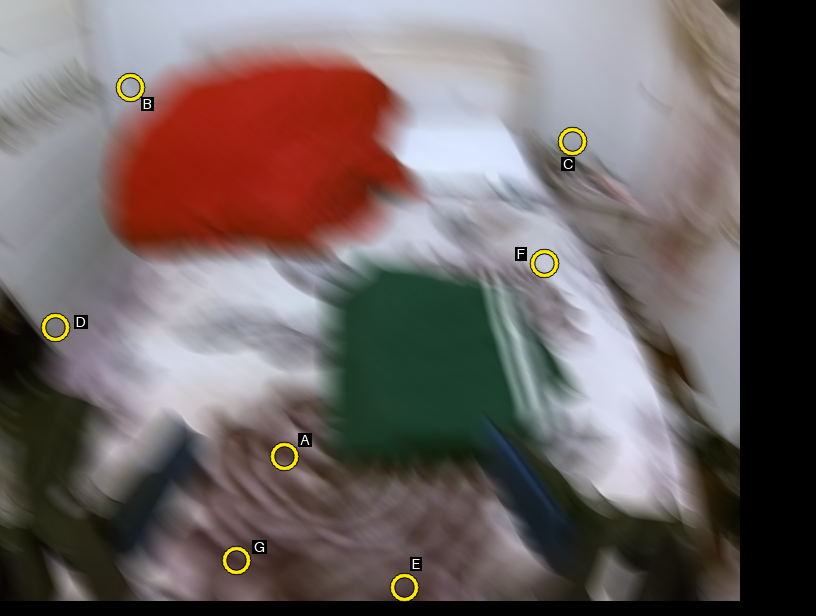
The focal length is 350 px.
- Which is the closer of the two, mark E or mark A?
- It's mark E.
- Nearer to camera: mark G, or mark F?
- Mark G is closer.
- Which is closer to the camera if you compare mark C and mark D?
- Pretty sure it's mark D.
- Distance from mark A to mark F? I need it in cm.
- Roughly 71.6 cm.
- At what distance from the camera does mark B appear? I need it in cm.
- About 112.5 cm from the camera.
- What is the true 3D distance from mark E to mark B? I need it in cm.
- It comes to 197.1 cm.
